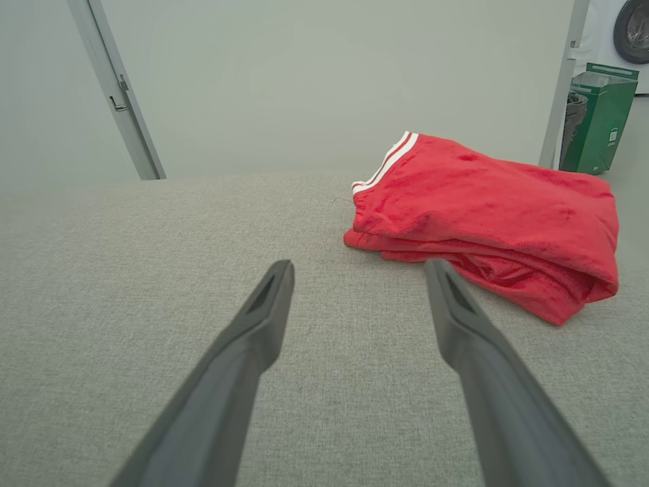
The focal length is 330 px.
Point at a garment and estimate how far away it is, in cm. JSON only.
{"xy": [489, 210], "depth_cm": 23.9}
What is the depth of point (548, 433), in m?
0.057
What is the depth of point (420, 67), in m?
0.654
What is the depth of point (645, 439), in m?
0.164
